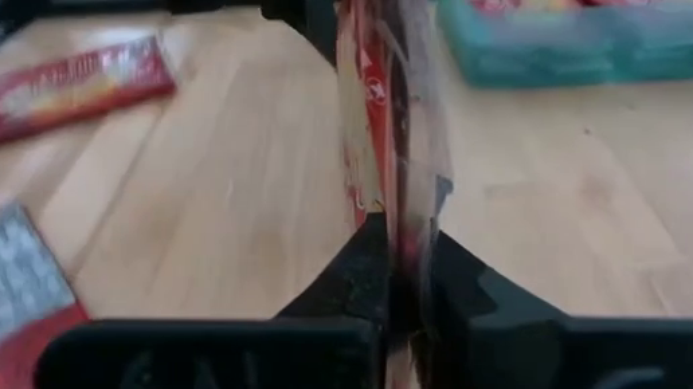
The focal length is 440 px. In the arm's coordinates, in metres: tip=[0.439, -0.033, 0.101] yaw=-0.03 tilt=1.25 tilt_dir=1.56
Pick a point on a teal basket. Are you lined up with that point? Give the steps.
Teal basket: at (670, 39)
Where the gripper would land if lowered straight down: (387, 229)
Error right in the picture ≈ 0.218 m
Error up in the picture ≈ 0.217 m
Picture right, in the arm's axes = (cos(yaw), sin(yaw)) = (cos(-0.03), sin(-0.03)) = (1.000, -0.030)
Picture up, in the arm's axes = (-sin(yaw), cos(yaw)) = (0.030, 1.000)
Move = error right × picture right + error up × picture up = 0.218 × (1.000, -0.030) + 0.217 × (0.030, 1.000) = (0.225, 0.210) m
New position = tip + move = (0.439, -0.033) + (0.225, 0.210) = (0.664, 0.177) m
Length of the move = √(0.225² + 0.210²) = 0.308 m
Lined up (within 0.02 m)? 0.308 ≥ 0.02, so no
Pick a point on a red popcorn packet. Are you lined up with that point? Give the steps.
Red popcorn packet: at (19, 103)
Where the gripper would land if lowered straight down: (387, 229)
Error right in the picture ≈ -0.284 m
Error up in the picture ≈ 0.225 m
Picture right, in the arm's axes = (cos(yaw), sin(yaw)) = (cos(-0.03), sin(-0.03)) = (1.000, -0.030)
Picture up, in the arm's axes = (-sin(yaw), cos(yaw)) = (0.030, 1.000)
Move = error right × picture right + error up × picture up = -0.284 × (1.000, -0.030) + 0.225 × (0.030, 1.000) = (-0.277, 0.234) m
New position = tip + move = (0.439, -0.033) + (-0.277, 0.234) = (0.162, 0.201) m
Length of the move = √((-0.277)² + 0.234²) = 0.363 m
Lined up (within 0.02 m)? 0.363 ≥ 0.02, so no
